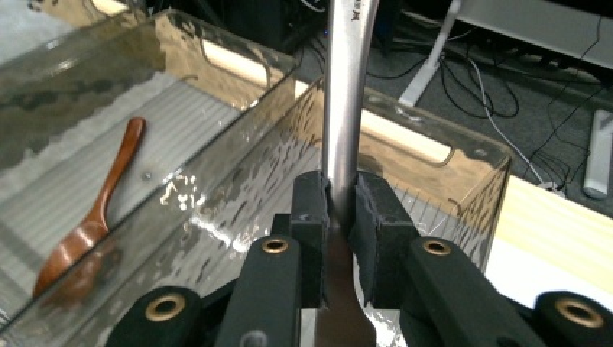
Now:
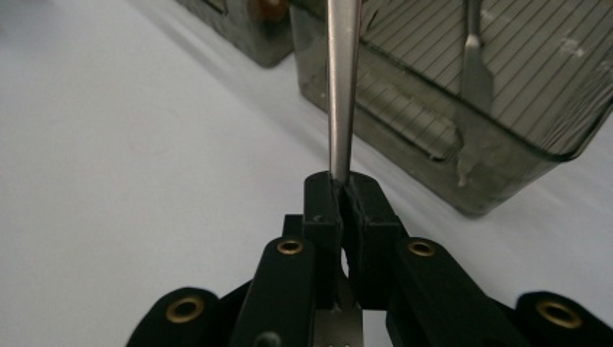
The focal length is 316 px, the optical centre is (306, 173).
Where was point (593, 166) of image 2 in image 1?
out of view
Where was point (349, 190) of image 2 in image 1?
on the gripper
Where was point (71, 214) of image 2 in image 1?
out of view
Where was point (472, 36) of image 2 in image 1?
hidden
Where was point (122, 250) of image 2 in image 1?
out of view
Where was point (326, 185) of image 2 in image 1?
on the gripper
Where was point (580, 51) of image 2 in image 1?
hidden
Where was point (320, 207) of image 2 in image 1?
on the gripper
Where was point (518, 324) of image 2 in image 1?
on the gripper
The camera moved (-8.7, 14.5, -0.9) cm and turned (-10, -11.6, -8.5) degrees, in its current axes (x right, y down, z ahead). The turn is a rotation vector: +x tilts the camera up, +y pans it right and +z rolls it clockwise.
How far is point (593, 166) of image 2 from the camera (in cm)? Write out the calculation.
Match in image 1: out of view, so can't triangulate
Estimated depth ≈ 19.2 cm
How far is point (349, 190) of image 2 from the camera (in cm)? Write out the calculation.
Match in image 1: it moves with the camera, so can't triangulate
Estimated depth ≈ 9.1 cm
